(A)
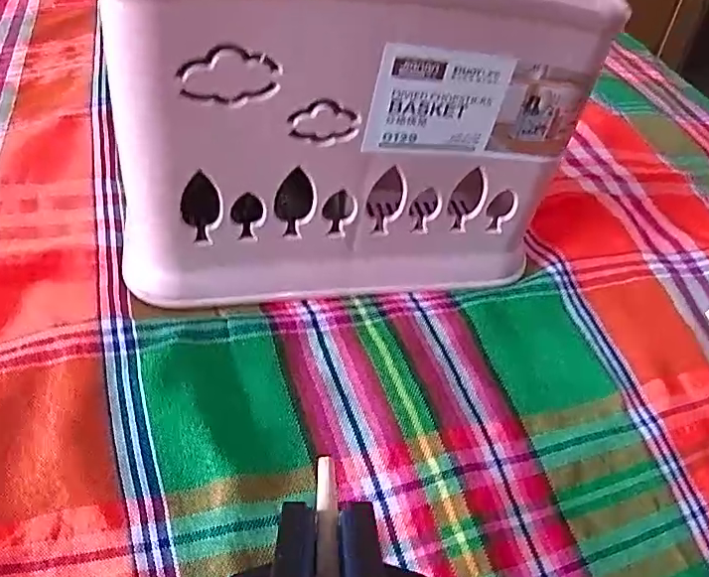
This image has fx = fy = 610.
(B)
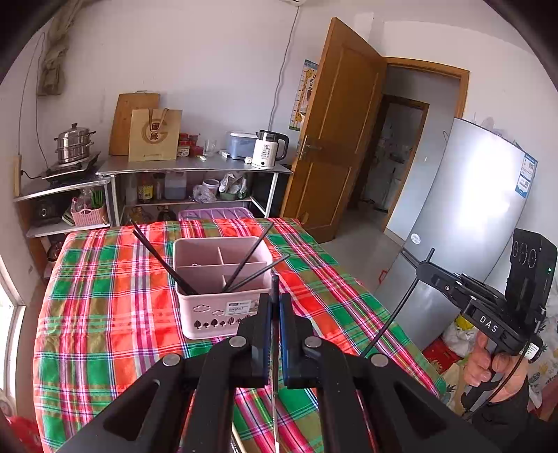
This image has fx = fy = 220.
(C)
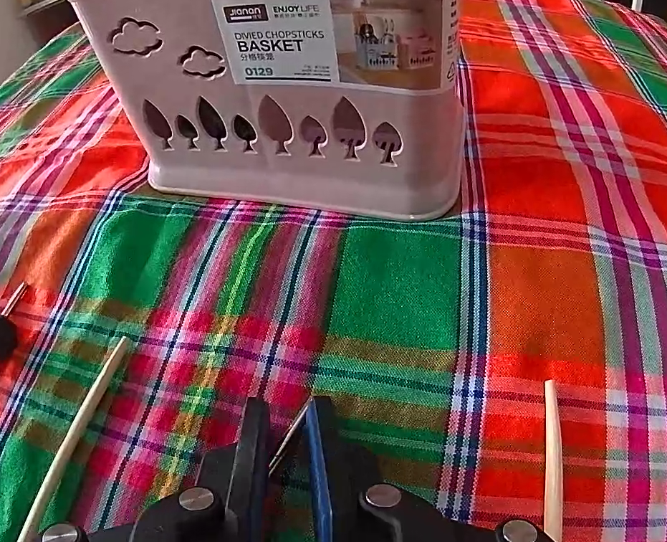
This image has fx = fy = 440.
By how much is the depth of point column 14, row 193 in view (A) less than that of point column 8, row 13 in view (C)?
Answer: 27.2 inches
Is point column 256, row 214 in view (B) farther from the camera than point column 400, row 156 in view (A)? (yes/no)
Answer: yes
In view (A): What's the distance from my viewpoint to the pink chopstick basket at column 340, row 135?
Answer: 6.6 inches
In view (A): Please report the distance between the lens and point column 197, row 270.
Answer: 7.5 inches
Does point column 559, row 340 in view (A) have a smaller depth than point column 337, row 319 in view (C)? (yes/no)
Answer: no
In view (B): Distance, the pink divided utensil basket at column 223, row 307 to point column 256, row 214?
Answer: 54.6 inches
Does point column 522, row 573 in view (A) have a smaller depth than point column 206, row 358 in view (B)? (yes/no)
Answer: no
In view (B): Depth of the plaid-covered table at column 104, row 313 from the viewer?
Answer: 11.4 inches
